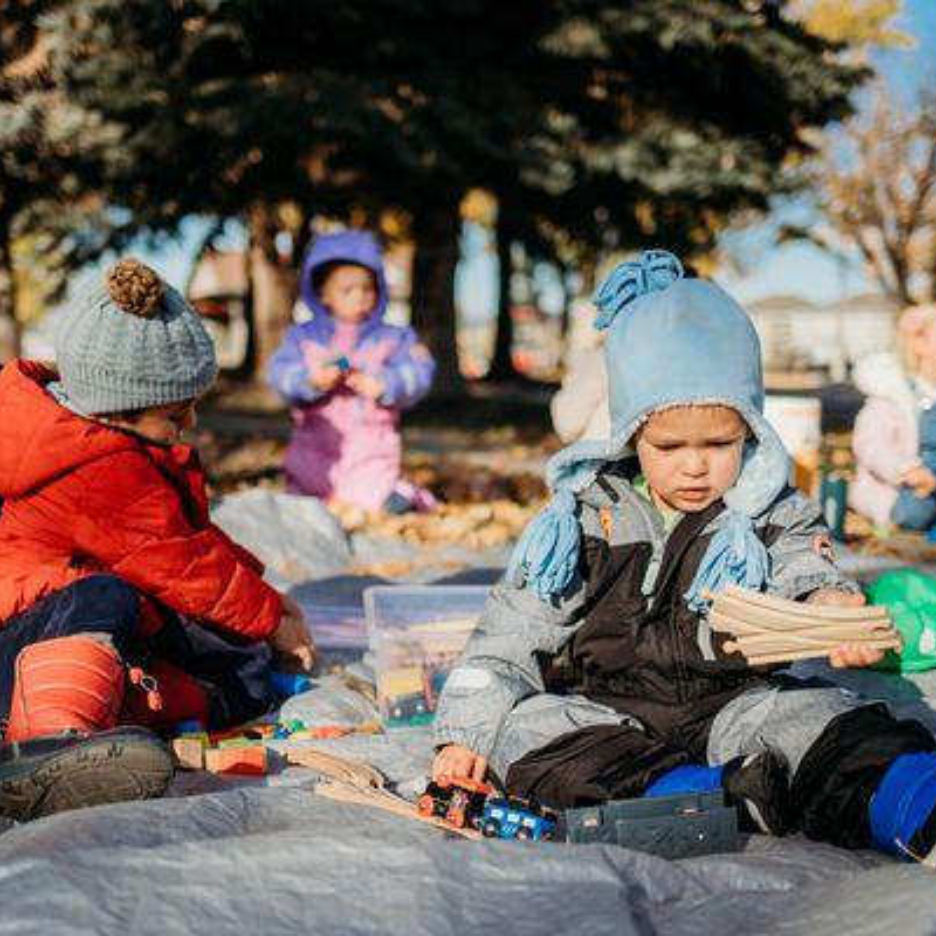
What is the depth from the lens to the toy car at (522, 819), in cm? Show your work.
Edges: (479, 813), (558, 829)
Physical span across the view ≈ 13.1 cm
Span in the image = √((558 − 479)² + (829 − 813)²) = 81 px
Focal length ≈ 1290 px
Depth = focal length × physical span ÷ span in the image = 1290 × 13.1 ÷ 81 = 208.6 cm
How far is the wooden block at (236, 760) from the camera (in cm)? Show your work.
Edges: (204, 760), (268, 760)
Physical span across the view ≈ 12.6 cm
Span in the image = 268 − 204 = 64 px
Depth = focal length × physical span ÷ span in the image = 1290 × 12.6 ÷ 64 = 254.0 cm
